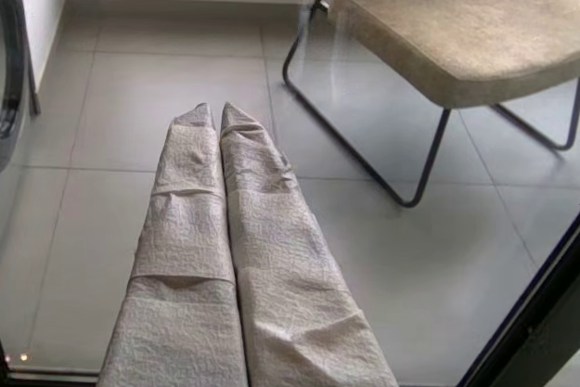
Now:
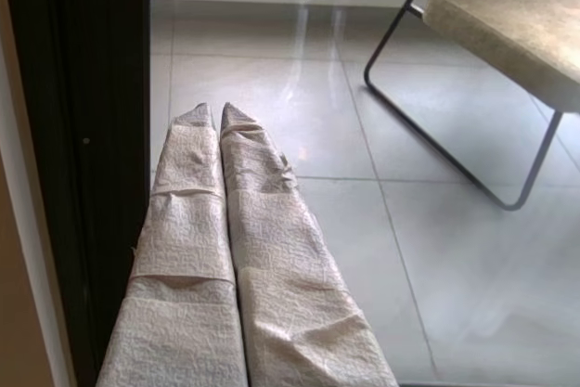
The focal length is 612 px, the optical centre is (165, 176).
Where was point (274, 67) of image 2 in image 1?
[195, 64]
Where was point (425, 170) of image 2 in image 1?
[330, 167]
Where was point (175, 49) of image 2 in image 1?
[99, 47]
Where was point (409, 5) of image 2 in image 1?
[319, 2]
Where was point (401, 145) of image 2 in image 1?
[311, 142]
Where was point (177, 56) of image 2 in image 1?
[100, 53]
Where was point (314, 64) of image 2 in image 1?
[235, 61]
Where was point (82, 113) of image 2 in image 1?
out of view
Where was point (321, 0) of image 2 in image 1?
out of view
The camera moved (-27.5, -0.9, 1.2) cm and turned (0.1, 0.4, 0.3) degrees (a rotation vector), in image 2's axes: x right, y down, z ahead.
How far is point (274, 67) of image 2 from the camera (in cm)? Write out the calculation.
Same point in image 1: (195, 64)
Lens distortion: small
Corrected for the turn = (195, 64) rotated by (-0.1, -0.4, -0.3) degrees = (190, 65)
Parallax in x = 190 - 274 = -84 px
Pixels from centre = 190 - 165 = 25 px
Depth = (focal length * move right - pixels from centre * move ahead) / parallax = (612 * (-27.5) - 25 * 1.2) / (-84) = (-16830 - 30) / (-84) = -16860 / (-84) = 200.7 cm
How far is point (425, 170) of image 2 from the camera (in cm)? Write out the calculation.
Same point in image 1: (330, 167)
Lens distortion: small
Corrected for the turn = (330, 167) rotated by (-0.1, -0.4, -0.3) degrees = (325, 167)
Parallax in x = 325 - 425 = -100 px
Pixels from centre = 325 - 165 = 160 px
Depth = (focal length * move right - pixels from centre * move ahead) / parallax = (612 * (-27.5) - 160 * 1.2) / (-100) = (-16830 - 192) / (-100) = -17022 / (-100) = 170.2 cm
